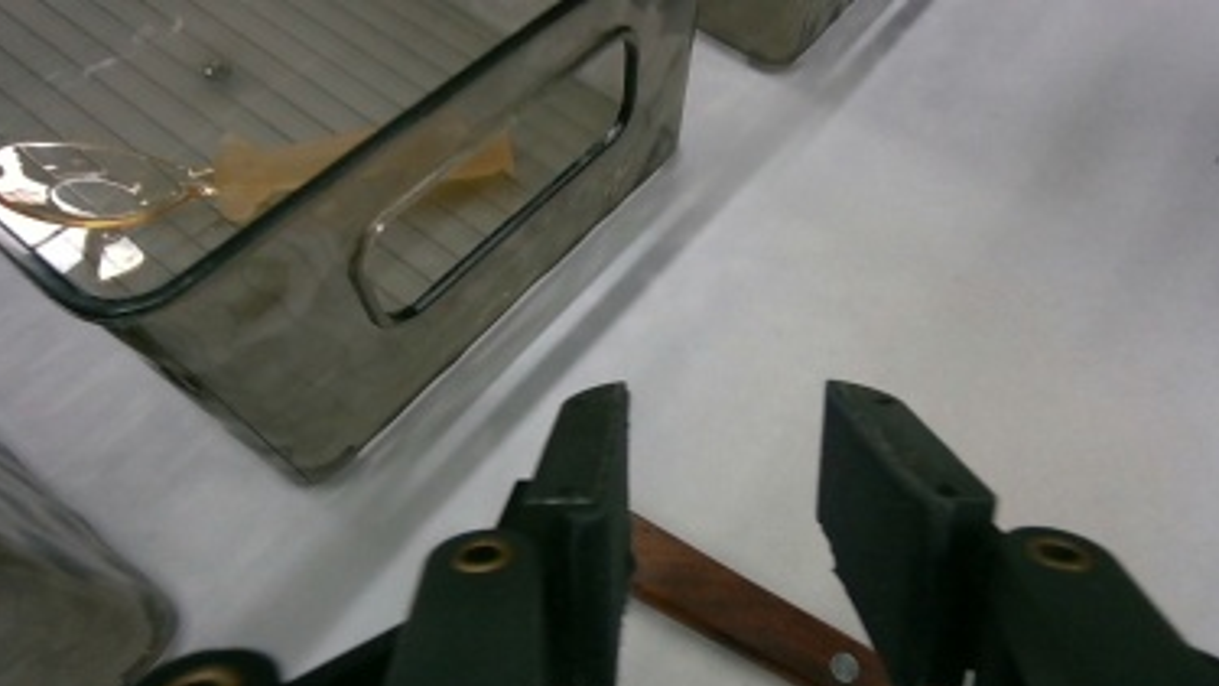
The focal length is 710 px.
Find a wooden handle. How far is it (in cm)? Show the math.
Position in the image: (687, 583)
Endpoints: (789, 678), (822, 622)
Size in the image = √((822 − 789)² + (678 − 622)²) = 65 px
Real size ≈ 1.3 cm
Distance = focal length × real size / size in the image = 710 × 1.3 / 65 = 14.2 cm
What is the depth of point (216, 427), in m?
0.167
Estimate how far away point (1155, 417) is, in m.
0.191
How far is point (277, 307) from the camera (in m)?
0.116
